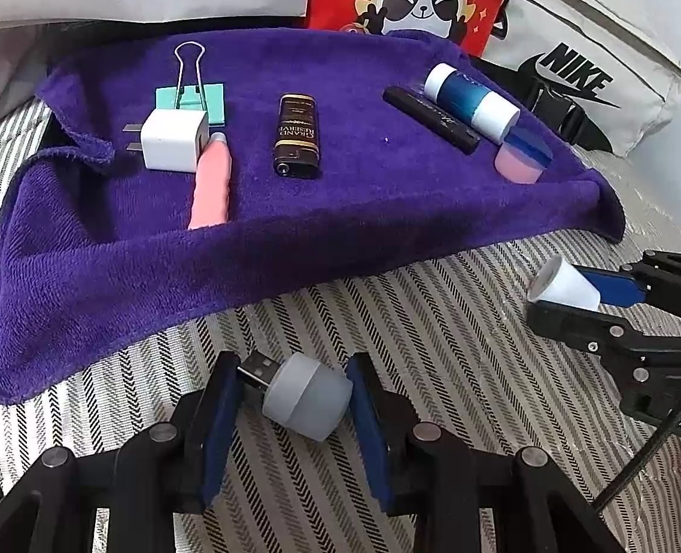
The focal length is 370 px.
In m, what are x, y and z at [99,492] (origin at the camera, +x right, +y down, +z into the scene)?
(-0.051, 0.049, 0.058)

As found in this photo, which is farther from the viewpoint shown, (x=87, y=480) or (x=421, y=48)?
(x=421, y=48)

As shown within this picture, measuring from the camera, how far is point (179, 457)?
70 mm

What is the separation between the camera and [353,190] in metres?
0.18

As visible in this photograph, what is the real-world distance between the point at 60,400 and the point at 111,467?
58 mm

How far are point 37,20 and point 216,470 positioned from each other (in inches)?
8.95

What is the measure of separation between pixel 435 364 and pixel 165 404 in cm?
10.3

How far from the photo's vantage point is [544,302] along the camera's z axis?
15.5 cm

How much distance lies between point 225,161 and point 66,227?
0.262ft

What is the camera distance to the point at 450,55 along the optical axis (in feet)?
0.95

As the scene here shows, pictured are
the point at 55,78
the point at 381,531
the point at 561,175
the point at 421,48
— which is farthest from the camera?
the point at 421,48

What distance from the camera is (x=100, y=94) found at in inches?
7.03

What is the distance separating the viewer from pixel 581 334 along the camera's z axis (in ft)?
0.46

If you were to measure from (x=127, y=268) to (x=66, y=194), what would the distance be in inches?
2.14

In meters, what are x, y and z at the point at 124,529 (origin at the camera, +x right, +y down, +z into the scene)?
(-0.036, 0.045, 0.044)

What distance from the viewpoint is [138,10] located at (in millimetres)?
167

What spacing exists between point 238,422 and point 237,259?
0.06 m

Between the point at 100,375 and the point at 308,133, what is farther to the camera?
the point at 308,133

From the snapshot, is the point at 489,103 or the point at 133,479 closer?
the point at 133,479

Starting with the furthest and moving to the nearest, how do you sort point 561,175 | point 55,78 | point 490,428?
point 561,175, point 55,78, point 490,428

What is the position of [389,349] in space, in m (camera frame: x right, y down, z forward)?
(0.019, 0.029, 0.142)

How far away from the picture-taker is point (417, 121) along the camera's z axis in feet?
0.81

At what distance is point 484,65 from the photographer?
0.34m
